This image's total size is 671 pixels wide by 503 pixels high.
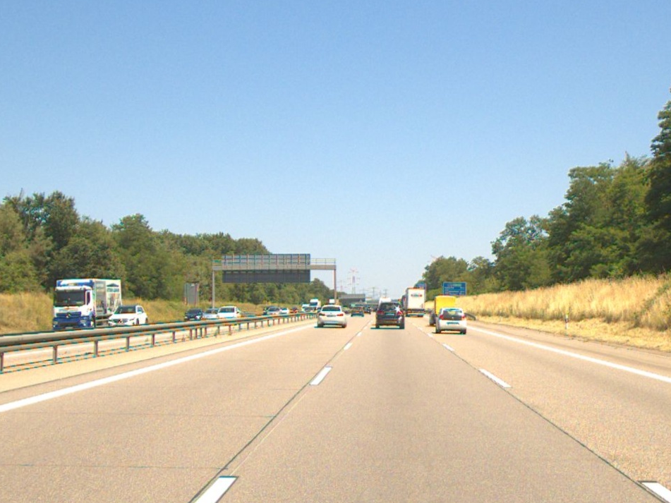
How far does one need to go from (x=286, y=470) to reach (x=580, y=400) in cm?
909

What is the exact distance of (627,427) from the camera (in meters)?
14.4

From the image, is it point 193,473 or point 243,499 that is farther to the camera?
point 193,473

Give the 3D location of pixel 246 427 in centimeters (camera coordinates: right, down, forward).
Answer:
(-110, 208, 1414)

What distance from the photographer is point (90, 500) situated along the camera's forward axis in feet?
29.1

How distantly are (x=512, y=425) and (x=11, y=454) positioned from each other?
6220 millimetres

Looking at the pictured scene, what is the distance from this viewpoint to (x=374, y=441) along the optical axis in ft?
42.4

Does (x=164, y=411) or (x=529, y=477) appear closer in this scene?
(x=529, y=477)

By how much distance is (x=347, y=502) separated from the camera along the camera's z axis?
8.73m

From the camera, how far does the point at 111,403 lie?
56.7 feet

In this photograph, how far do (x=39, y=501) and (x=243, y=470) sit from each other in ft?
7.22

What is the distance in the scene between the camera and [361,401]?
1803cm

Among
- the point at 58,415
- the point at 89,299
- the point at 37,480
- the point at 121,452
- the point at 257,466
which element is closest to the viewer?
the point at 37,480

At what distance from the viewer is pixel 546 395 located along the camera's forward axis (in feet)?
63.7

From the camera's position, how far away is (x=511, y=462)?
1111 cm

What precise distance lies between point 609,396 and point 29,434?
10.2 m

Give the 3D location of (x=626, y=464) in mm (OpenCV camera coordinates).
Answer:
(2815, 1970, 10818)

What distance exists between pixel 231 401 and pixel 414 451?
6.37 meters

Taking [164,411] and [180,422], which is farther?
[164,411]

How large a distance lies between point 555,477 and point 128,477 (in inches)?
147

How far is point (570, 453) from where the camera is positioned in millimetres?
11658

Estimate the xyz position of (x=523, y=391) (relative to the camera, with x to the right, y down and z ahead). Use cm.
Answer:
(341, 241, 2040)

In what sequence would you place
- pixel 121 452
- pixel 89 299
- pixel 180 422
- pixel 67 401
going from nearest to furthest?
pixel 121 452, pixel 180 422, pixel 67 401, pixel 89 299
